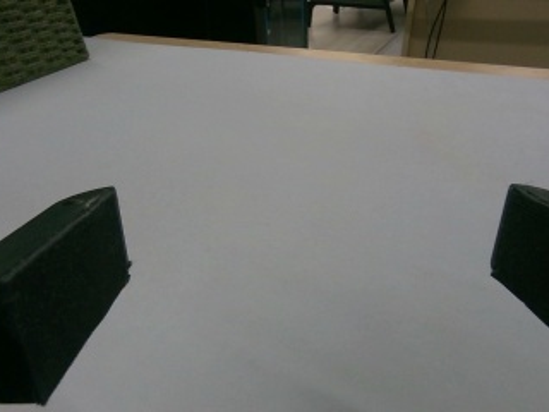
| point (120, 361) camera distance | 0.16 m |
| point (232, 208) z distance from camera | 0.23 m |
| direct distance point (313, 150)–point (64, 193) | 0.18 m |
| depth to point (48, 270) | 0.06 m |
